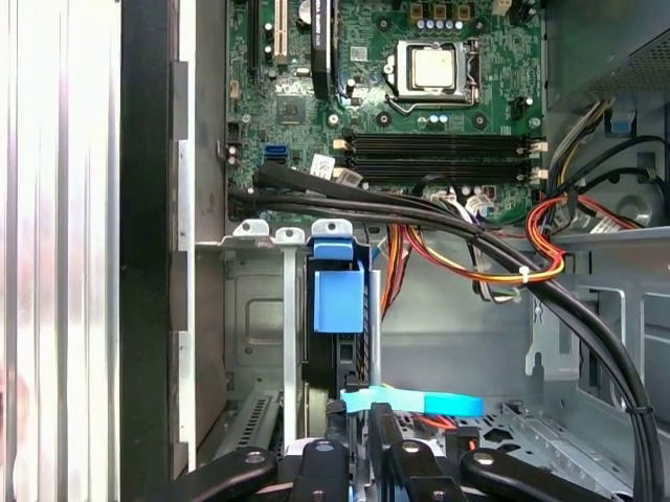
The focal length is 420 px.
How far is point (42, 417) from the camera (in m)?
0.327
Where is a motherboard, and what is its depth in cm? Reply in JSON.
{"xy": [387, 94], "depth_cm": 31.8}
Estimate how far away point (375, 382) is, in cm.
18.5
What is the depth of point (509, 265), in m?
0.250
